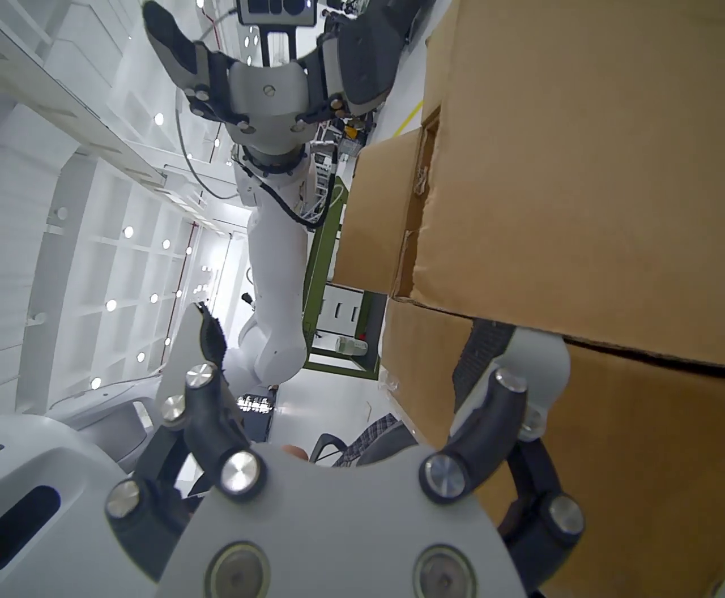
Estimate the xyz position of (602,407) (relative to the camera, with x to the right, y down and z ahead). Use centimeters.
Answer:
(11.1, 5.2, 10.9)

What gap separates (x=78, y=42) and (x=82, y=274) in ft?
11.119

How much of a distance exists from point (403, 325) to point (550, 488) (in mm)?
236

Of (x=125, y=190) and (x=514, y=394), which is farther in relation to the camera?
(x=125, y=190)

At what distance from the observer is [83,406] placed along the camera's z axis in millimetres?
335

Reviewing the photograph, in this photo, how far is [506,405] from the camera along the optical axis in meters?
0.069

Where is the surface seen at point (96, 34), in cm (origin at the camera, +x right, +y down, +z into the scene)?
(-351.9, -354.3, 323.9)

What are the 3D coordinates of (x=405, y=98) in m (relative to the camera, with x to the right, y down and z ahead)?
(0.575, -2.016, 2.767)

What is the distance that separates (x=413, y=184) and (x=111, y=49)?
19.345 feet

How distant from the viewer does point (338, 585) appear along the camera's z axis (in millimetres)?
42

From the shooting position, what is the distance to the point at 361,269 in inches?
15.65

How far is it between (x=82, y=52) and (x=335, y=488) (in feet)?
18.857

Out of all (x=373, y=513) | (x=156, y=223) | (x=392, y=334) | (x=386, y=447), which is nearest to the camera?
(x=373, y=513)

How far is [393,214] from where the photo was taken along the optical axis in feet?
1.218

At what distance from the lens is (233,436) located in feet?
0.226

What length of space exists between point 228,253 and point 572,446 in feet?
25.373

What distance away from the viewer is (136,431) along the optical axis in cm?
36.9

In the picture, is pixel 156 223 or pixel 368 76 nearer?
pixel 368 76

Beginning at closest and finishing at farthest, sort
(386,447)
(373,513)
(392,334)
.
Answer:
(373,513) < (392,334) < (386,447)

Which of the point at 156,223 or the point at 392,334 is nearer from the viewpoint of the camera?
the point at 392,334

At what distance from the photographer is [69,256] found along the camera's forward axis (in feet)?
13.348

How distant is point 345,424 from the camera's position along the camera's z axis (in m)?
2.438

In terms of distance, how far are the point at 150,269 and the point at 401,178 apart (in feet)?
23.470
